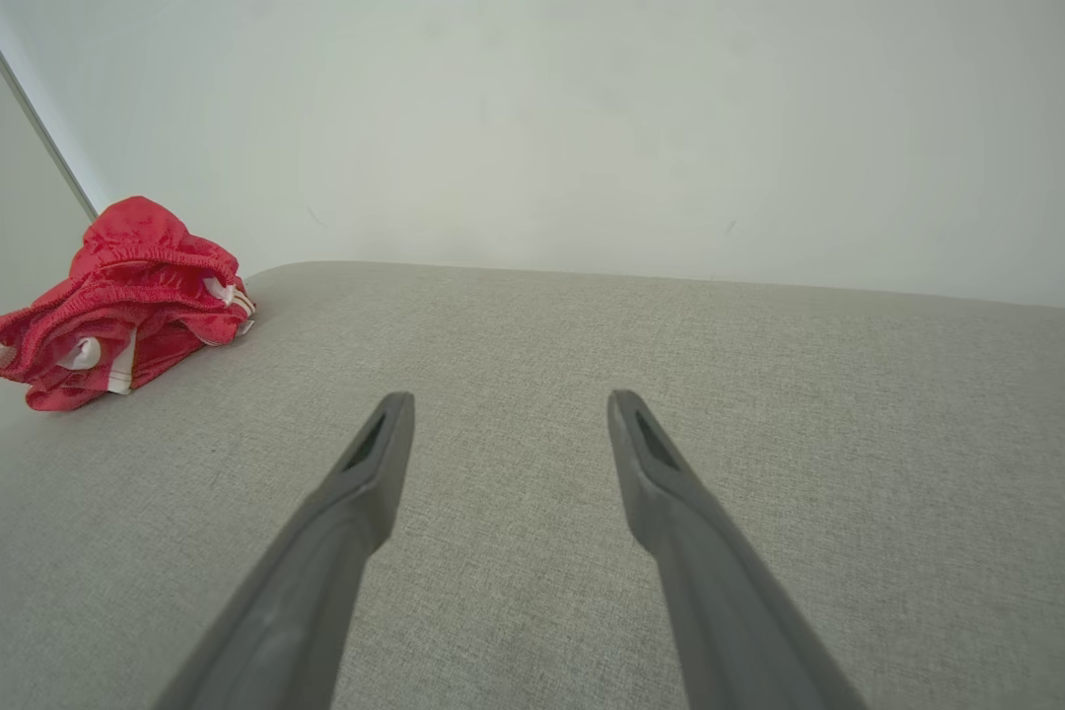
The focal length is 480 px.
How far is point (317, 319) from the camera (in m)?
0.420
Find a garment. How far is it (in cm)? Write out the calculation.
Position in the image: (151, 302)
Edges: (29, 404), (208, 240)
Size in the image = sqrt((208 - 29)**2 + (404 - 240)**2) = 243 px
Actual size ~ 19.3 cm
Depth = focal length * actual size / size in the image = 480 * 19.3 / 243 = 38.1 cm
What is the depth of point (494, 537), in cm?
21.6
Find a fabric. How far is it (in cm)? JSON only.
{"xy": [913, 437], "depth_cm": 22.4}
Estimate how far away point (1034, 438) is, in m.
0.214
